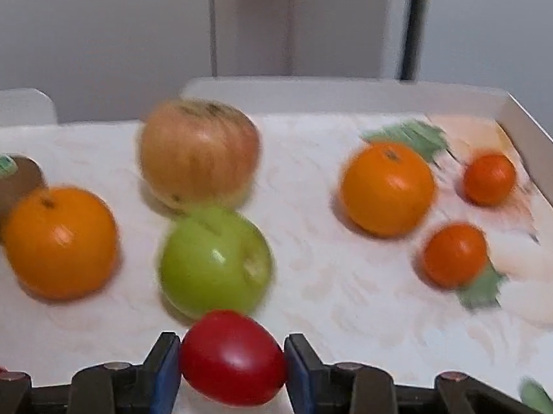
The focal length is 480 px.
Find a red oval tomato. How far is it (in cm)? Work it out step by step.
Pixel: (232, 357)
Endpoints: (188, 330), (278, 393)
Apparent size = √((278 − 188)² + (393 − 330)²) = 110 px
Physical size ≈ 3.2 cm
Depth = focal length × physical size ÷ apparent size = 480 × 3.2 ÷ 110 = 14.0 cm
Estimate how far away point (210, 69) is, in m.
1.236
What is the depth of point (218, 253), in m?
0.205
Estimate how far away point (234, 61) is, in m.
1.222
